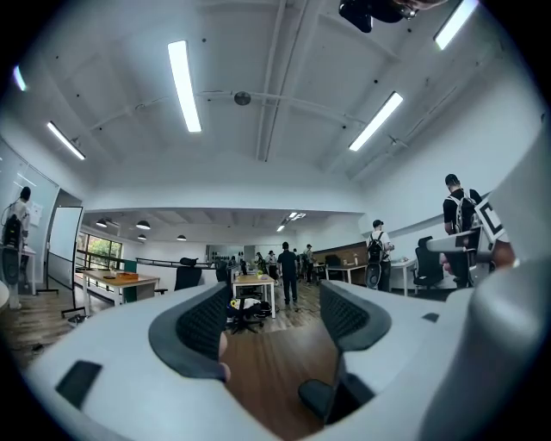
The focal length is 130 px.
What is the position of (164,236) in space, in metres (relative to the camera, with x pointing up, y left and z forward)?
(-0.682, 4.259, 4.186)

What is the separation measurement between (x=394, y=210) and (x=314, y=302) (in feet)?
9.659

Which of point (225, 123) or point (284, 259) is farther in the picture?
point (284, 259)

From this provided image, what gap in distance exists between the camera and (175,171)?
8.072 feet

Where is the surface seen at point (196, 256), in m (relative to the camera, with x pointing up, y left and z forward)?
(-1.364, 2.817, 4.253)

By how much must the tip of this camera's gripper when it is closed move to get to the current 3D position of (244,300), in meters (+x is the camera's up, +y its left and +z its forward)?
(-1.023, 0.389, 1.426)

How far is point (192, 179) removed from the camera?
249.6 cm

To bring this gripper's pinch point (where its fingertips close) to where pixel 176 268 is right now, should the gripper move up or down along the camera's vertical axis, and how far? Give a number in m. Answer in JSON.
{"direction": "down", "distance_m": 0.814}

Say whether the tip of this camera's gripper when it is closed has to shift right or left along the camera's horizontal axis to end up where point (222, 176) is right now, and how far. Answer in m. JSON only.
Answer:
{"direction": "left", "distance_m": 1.122}

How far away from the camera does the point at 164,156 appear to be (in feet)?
8.150

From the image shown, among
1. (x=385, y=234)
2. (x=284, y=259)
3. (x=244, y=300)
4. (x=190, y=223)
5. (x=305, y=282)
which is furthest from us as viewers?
(x=305, y=282)

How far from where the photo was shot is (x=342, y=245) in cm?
431.6

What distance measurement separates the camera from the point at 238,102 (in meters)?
1.175

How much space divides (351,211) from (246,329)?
3396mm

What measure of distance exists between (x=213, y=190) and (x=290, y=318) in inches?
116.65

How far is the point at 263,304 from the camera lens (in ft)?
8.681

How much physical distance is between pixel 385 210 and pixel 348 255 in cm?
201.1

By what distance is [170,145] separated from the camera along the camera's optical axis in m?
2.360

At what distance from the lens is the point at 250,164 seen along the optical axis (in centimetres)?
284.8

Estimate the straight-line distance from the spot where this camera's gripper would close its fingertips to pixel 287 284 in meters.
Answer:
3.661

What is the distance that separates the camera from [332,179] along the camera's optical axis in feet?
10.523

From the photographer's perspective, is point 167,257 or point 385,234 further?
point 167,257

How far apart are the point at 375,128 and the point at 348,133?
32.34 inches

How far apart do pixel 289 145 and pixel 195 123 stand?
196.6cm

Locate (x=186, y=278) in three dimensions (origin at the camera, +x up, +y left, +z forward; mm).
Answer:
(-964, 1409, 1757)

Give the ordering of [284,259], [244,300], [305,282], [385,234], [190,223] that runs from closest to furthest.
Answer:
[244,300]
[385,234]
[284,259]
[190,223]
[305,282]

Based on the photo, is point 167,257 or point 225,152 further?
point 167,257
